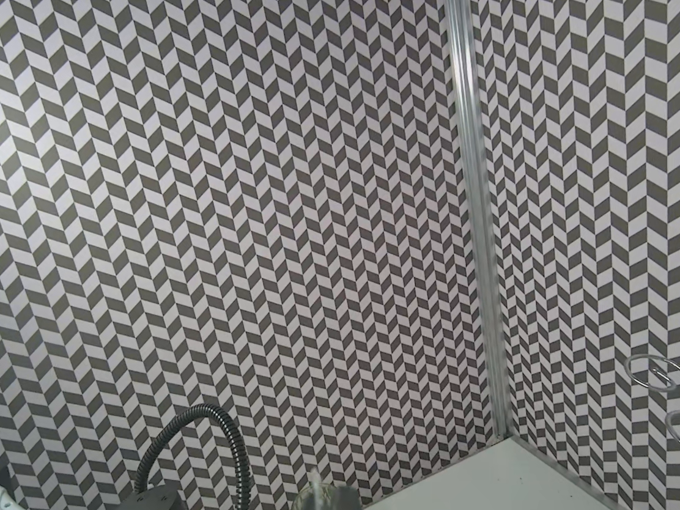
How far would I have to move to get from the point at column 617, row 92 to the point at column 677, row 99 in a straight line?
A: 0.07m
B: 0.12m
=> A: 0.07m
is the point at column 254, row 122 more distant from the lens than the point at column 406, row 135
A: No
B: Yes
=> A: No
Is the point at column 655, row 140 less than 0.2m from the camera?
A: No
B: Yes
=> A: No
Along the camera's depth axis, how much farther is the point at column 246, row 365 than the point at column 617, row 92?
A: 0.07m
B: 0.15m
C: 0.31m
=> B: 0.15m
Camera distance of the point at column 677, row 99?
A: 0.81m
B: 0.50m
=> B: 0.50m
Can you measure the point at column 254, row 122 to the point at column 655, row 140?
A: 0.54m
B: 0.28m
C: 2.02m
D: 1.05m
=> A: 0.54m
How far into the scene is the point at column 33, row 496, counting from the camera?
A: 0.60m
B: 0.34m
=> A: 0.60m
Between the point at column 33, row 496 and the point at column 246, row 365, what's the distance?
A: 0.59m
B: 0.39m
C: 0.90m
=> B: 0.39m
